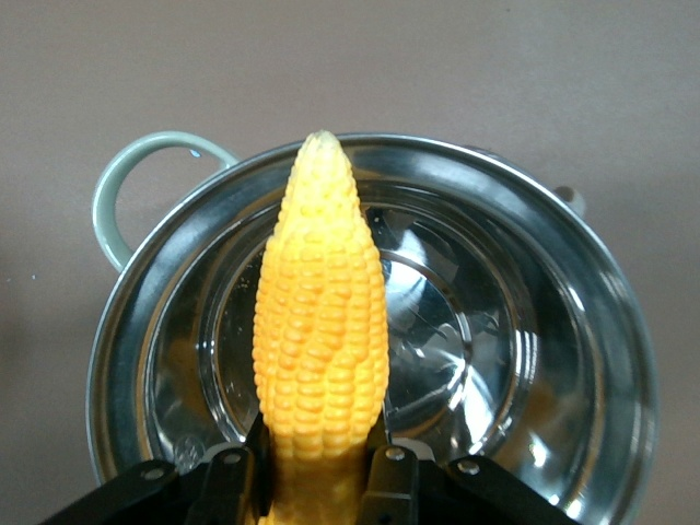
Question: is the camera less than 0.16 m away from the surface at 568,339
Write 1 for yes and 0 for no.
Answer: 0

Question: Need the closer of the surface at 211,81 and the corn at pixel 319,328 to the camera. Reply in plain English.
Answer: The corn at pixel 319,328 is the nearer one.

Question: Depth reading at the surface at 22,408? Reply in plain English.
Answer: It's 0.316 m away.

